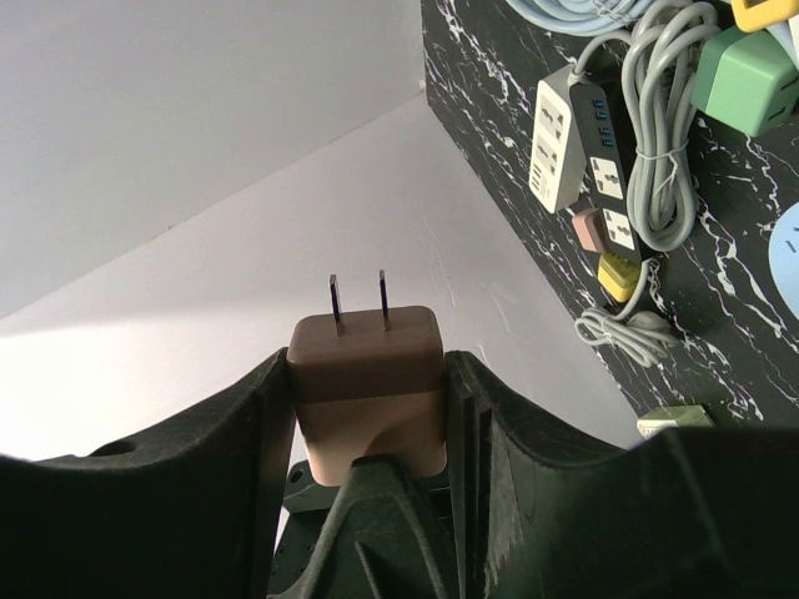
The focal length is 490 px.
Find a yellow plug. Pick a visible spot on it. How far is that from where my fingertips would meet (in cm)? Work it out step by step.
Where the fingertips would meet: at (373, 359), depth: about 14.9 cm
Yellow plug: at (617, 275), depth: about 47.9 cm
Ahead = object depth - fingertip depth = 47.9 - 14.9 = 33.0 cm
Right of the fingertips: about 22.1 cm
Down from the fingertips: about -4.5 cm
Straight-line distance = sqrt(ahead^2 + right^2 + down^2) = sqrt(33.0^2 + 22.1^2 + (-4.5)^2) = 40.0 cm
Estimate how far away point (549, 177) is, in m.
0.499
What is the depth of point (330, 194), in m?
0.860
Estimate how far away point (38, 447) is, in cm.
79.9
